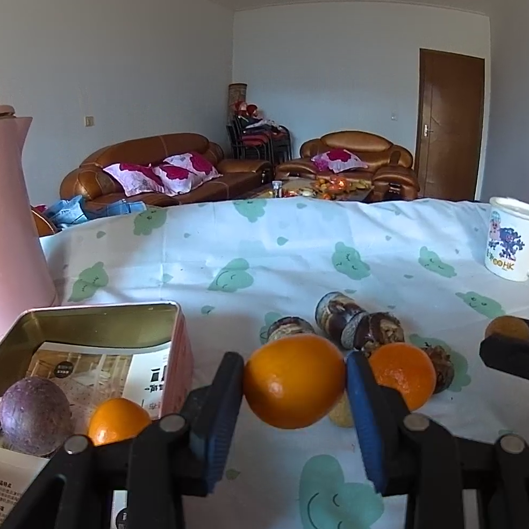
Question: Estimate the width of the orange located at (293, 376): is it above 2 centimeters?
A. Yes
B. No
Answer: A. Yes

Question: Toward which side of the frame must the orange located at (293, 376) be moved to get to the metal tin located at (137, 326)? Pick left or right.
A. left
B. right
Answer: A. left

Question: Which way, closer to the camera or farther from it, must the orange located at (293, 376) be carried to arrive at the metal tin located at (137, 326)?
A. closer
B. farther
Answer: B. farther

